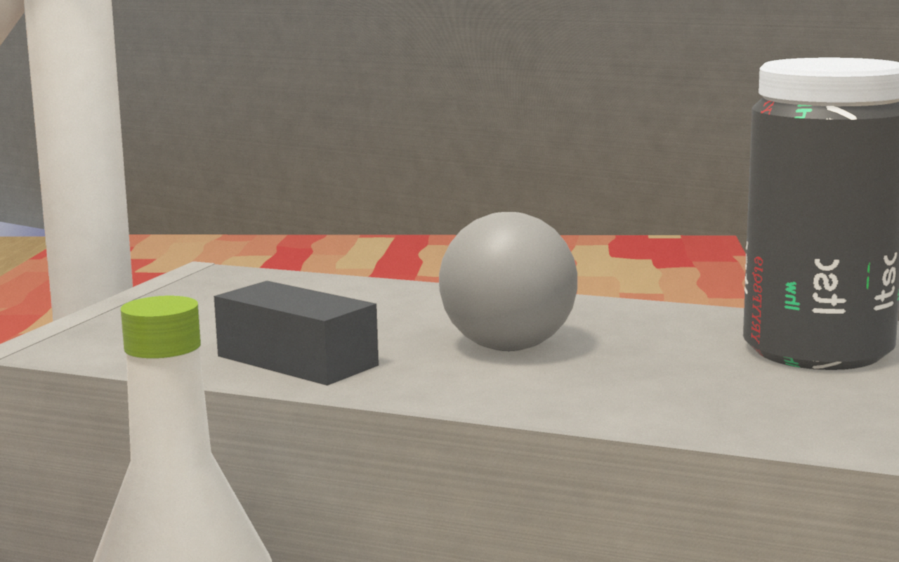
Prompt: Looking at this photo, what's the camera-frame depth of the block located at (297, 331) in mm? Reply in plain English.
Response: That's 596 mm.

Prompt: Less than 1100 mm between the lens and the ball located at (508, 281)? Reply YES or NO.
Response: YES

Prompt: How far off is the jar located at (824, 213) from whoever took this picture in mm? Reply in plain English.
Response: Depth: 576 mm.

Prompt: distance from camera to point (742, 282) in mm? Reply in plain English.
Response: It's about 1695 mm away.

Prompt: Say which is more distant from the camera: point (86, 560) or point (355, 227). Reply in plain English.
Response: I'd go with point (355, 227).

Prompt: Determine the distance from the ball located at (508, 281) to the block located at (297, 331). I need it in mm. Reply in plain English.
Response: Best guess: 98 mm.

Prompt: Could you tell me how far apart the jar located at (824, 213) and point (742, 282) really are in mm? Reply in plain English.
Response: ~1139 mm

